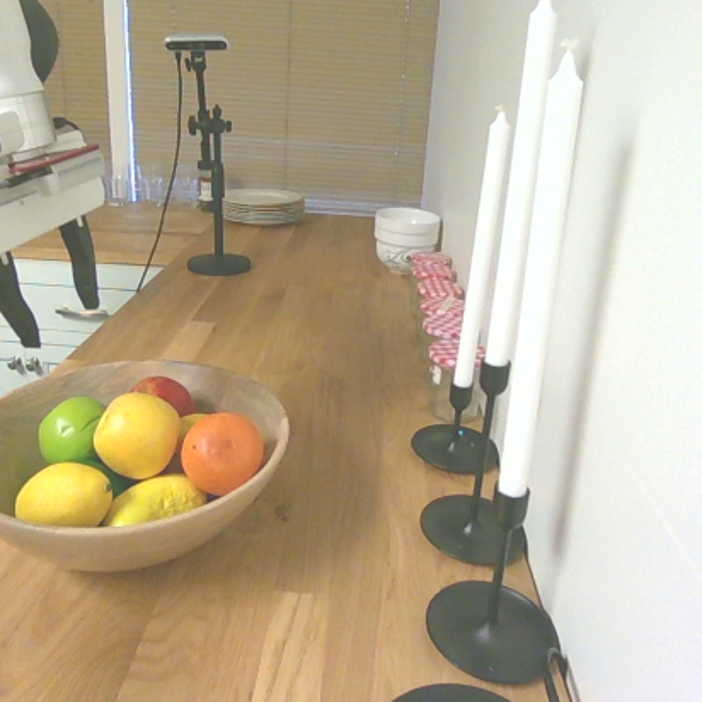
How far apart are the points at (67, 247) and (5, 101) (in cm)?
16.7
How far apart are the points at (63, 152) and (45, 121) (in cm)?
6.0
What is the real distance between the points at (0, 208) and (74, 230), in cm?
9.9
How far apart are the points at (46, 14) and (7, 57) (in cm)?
13.4
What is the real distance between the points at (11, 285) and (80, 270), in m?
0.10
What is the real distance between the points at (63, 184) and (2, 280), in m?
0.11
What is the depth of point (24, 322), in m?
0.60
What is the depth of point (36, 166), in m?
0.59
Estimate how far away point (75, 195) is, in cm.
65.1
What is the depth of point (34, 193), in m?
0.60
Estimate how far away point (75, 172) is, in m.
0.66
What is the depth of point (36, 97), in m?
0.57
